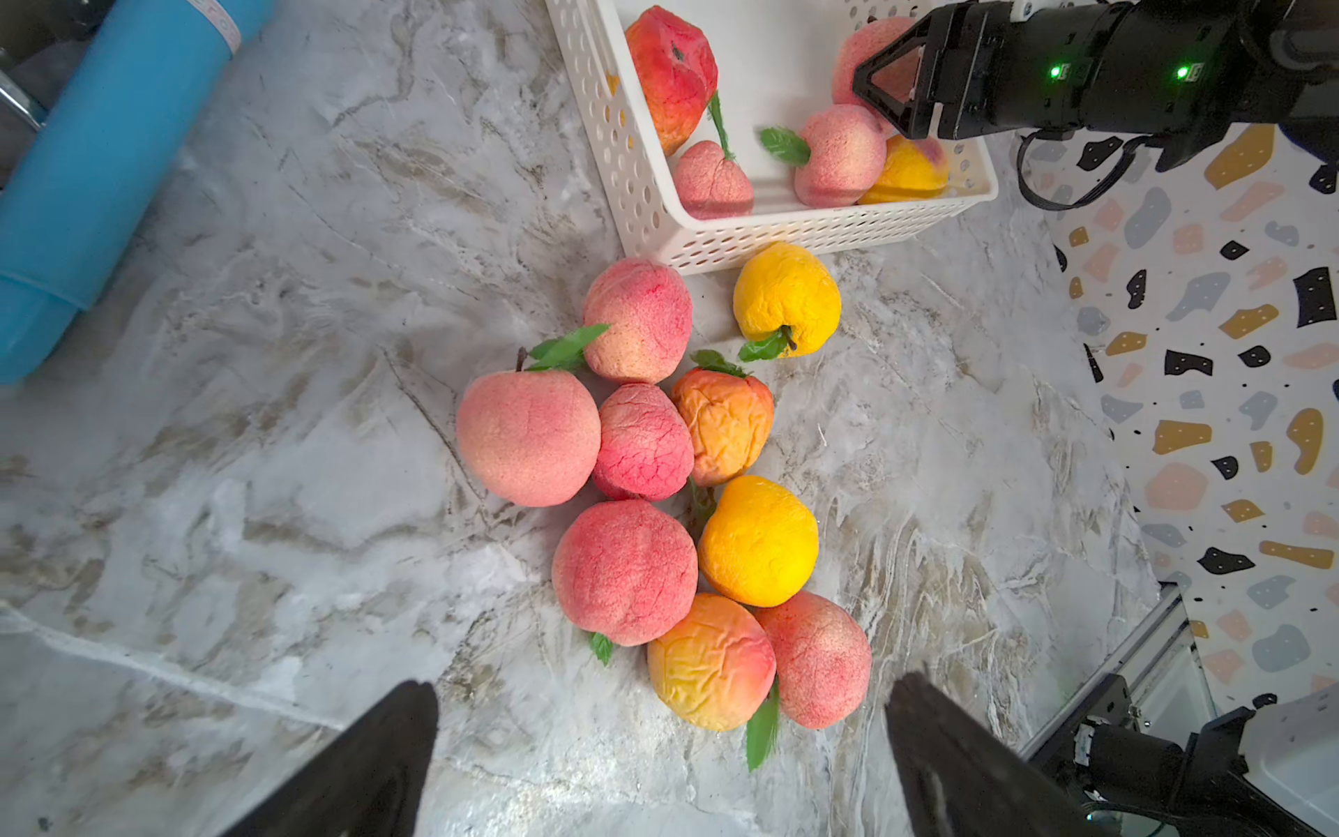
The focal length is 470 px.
> Before I do anything, I need to know how wide the speckled pink peach at (x=625, y=559) is.
I'd put it at 2.8 in.
> Calculate the distance from the speckled pink peach at (x=625, y=559) to the white basket at (x=774, y=39).
The distance is about 17.7 in.
> Estimate the distance from the camera to the speckled pink peach at (x=625, y=559).
Approximately 8.8 in.
